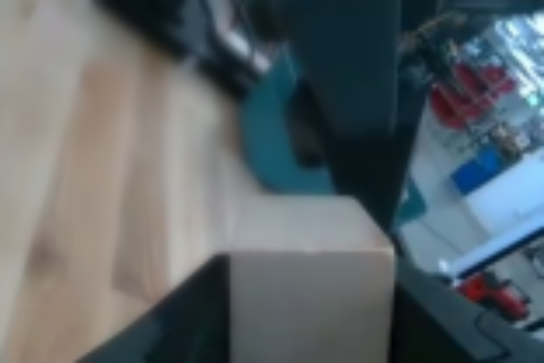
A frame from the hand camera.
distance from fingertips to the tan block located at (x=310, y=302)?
Around 24 mm to the tan block located at (x=310, y=302).

